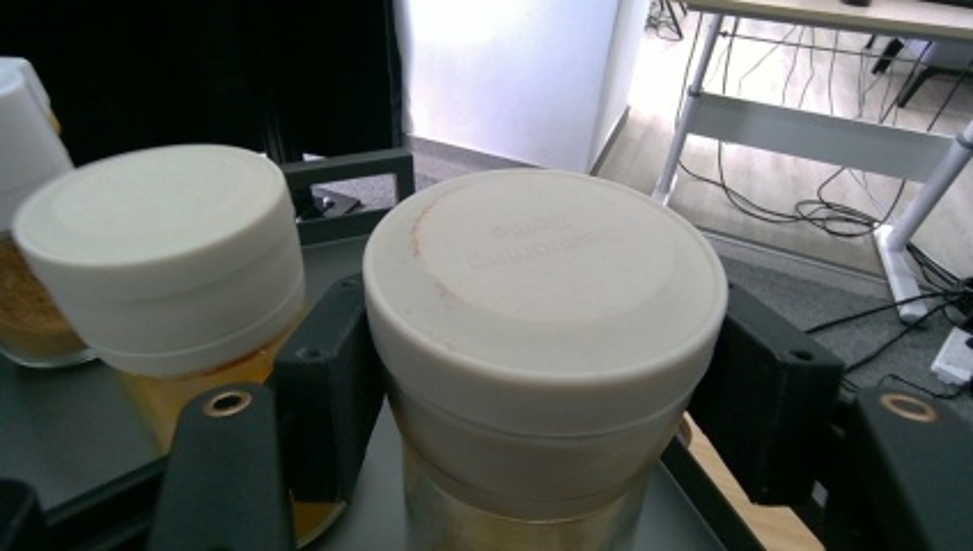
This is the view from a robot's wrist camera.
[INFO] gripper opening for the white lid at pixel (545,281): 2in.
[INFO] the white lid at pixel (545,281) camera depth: 3in.
